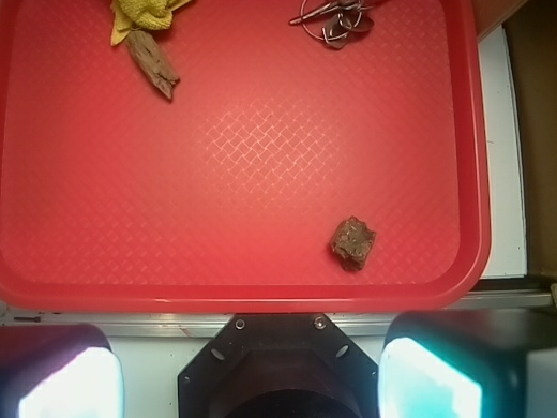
please estimate depth for pixel x=154, y=371
Round it.

10 inches.

Given 21 inches, is pixel x=505, y=0 nearer the camera than that?

Yes.

Tell me the distance from the viewpoint to pixel x=482, y=69. Round it.

12 inches.

If I'm looking through this camera, how far away is pixel x=288, y=260? Round it.

11 inches.

Find the distance between pixel x=242, y=274 and the camera. Round it.

11 inches.

Where along the depth axis is pixel x=164, y=278, counting from the camera? Round it.

11 inches.

